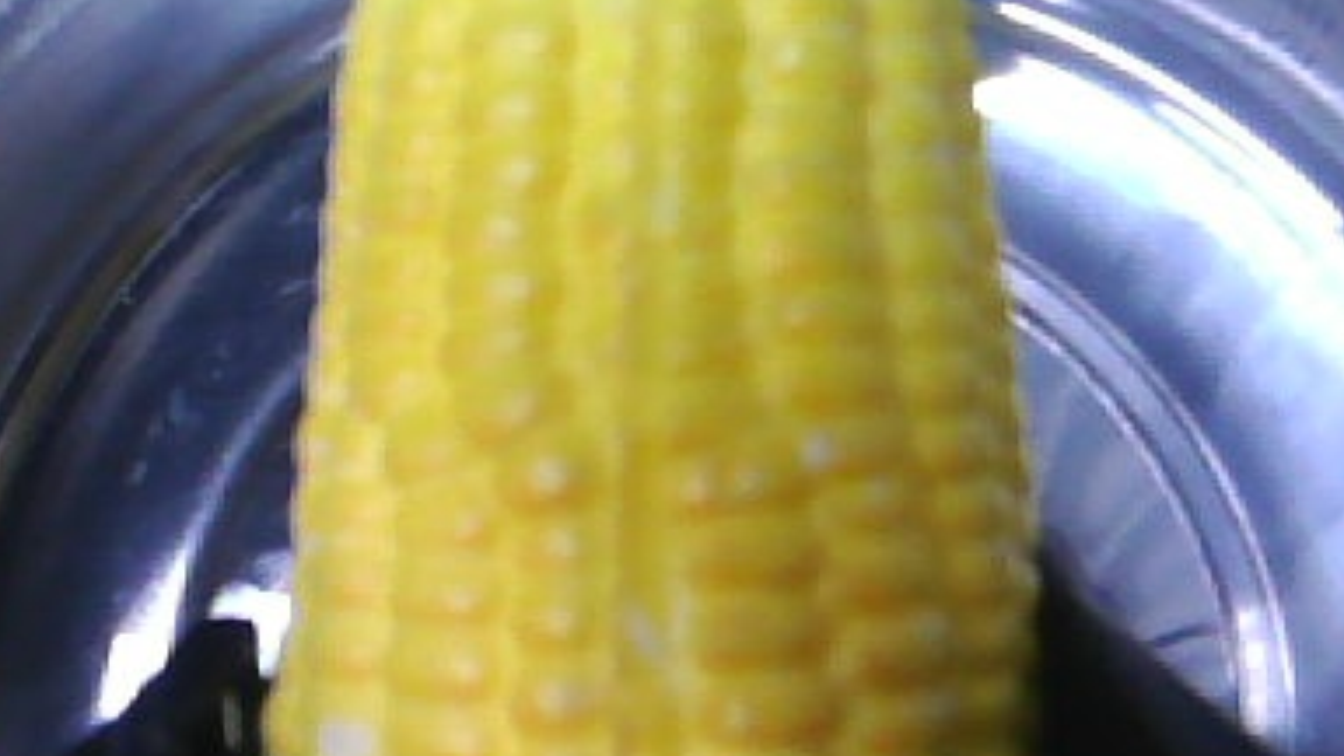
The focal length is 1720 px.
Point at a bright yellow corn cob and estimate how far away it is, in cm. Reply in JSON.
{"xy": [659, 722], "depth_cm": 8.5}
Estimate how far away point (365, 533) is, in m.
0.091
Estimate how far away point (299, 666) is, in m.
0.092
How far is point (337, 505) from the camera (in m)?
0.092
